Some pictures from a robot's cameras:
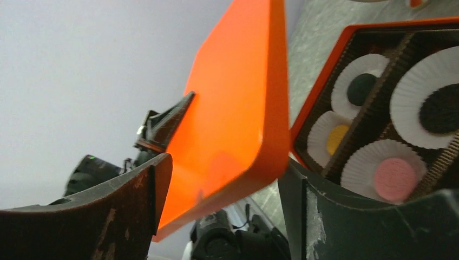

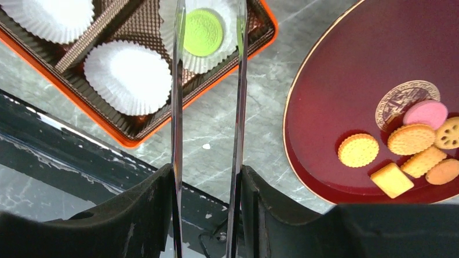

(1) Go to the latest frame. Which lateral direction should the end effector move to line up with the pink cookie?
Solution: right
